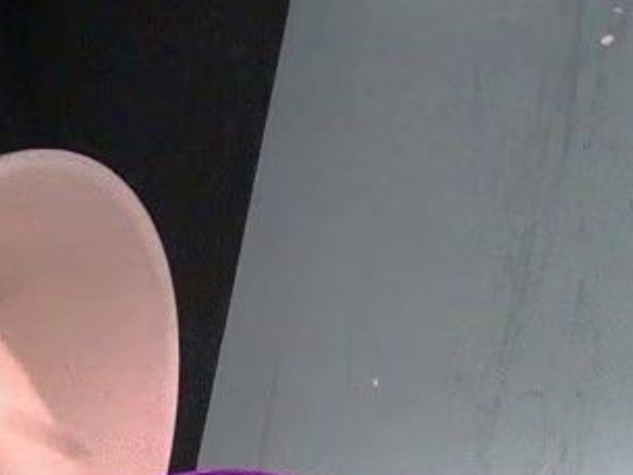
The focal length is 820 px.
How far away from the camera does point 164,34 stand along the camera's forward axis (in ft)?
1.166

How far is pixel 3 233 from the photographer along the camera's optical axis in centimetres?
18.3

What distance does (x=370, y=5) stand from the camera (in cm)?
81.8

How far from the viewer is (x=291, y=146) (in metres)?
0.804

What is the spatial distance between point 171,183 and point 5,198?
8.75 inches

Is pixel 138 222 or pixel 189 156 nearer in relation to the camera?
pixel 138 222

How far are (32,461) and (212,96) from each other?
235 mm

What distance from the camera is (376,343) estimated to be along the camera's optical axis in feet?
2.445

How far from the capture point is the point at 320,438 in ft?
2.419

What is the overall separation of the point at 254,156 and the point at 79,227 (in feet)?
0.969

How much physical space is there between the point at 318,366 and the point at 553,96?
0.311 m

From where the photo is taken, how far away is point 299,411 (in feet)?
2.450

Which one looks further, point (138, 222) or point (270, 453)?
point (270, 453)

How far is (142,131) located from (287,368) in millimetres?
447

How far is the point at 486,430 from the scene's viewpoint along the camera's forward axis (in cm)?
71.1

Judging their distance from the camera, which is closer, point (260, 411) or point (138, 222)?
point (138, 222)

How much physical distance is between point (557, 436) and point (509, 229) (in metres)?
0.179

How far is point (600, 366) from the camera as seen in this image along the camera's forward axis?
705mm

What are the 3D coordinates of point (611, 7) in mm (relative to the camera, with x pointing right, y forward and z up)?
(248, 768, 196)

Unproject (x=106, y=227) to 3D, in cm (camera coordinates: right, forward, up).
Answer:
(-4.7, 18.1, 0.2)

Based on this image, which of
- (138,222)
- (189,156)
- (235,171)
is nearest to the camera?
(138,222)

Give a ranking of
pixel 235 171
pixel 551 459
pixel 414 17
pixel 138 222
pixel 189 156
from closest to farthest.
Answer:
pixel 138 222
pixel 189 156
pixel 235 171
pixel 551 459
pixel 414 17

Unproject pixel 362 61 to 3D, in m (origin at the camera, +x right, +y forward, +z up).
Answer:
(0.040, 0.807, 0.166)
